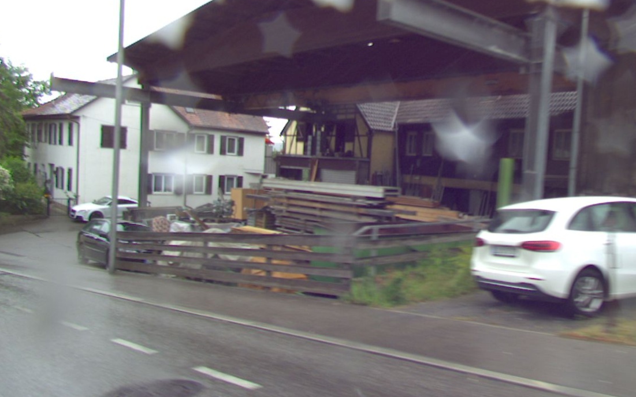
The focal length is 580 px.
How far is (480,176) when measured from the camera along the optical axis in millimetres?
26782

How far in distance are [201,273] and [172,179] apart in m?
26.0

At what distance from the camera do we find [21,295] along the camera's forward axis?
12.2 meters

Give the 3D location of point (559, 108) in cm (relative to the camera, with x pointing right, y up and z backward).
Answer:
(989, 362, -2254)

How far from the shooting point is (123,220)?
33.9m

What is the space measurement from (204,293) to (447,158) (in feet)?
66.1

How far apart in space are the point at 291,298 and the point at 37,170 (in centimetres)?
3541

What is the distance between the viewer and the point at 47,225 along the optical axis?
32.9 m

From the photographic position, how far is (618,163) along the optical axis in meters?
11.0

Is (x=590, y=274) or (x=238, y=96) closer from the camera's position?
(x=590, y=274)

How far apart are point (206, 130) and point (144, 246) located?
1002 inches

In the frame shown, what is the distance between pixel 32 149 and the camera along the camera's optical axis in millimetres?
43726

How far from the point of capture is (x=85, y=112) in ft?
114

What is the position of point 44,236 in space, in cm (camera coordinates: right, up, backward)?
(-1265, -178, -2925)

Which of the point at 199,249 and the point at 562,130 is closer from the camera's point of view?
the point at 199,249

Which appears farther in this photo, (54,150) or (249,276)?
(54,150)

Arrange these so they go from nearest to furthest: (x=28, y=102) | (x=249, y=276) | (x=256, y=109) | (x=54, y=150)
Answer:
1. (x=249, y=276)
2. (x=256, y=109)
3. (x=54, y=150)
4. (x=28, y=102)

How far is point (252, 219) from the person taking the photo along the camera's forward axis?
1899cm

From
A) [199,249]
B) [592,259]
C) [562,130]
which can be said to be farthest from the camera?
[562,130]

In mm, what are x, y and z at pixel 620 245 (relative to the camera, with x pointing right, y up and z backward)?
(4020, -607, -7176)

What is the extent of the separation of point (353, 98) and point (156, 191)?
20787mm

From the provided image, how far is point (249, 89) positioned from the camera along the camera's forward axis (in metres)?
30.8

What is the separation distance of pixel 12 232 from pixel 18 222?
2154 mm
